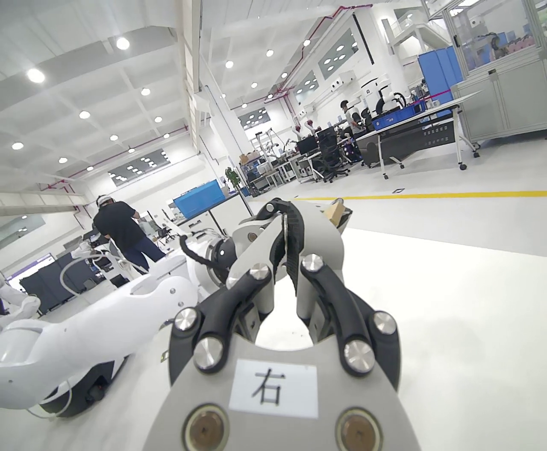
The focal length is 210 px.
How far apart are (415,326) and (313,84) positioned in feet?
25.704

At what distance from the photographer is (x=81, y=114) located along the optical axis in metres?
4.187

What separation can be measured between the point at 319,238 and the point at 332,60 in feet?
25.059

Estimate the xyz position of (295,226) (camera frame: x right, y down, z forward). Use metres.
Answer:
(0.013, 0.009, 0.124)

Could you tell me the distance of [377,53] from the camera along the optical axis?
502.9cm

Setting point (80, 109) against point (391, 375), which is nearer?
point (391, 375)

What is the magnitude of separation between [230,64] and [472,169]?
559.4cm

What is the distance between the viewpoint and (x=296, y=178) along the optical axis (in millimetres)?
5811

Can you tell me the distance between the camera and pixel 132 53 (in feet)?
11.201

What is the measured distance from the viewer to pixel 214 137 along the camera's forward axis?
659.1 centimetres

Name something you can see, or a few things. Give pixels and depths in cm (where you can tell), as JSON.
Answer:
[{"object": "padlock", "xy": [336, 212]}, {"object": "thin metal key", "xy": [285, 237], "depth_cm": 13.0}]

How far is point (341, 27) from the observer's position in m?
5.291

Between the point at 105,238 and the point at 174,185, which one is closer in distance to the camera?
the point at 105,238

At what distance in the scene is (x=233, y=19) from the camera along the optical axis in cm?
356.9

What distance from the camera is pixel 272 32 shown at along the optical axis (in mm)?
4618

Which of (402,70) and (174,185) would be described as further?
(174,185)

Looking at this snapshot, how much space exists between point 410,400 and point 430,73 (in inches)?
163.99

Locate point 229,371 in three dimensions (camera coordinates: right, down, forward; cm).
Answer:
(-1.4, 5.0, 6.0)
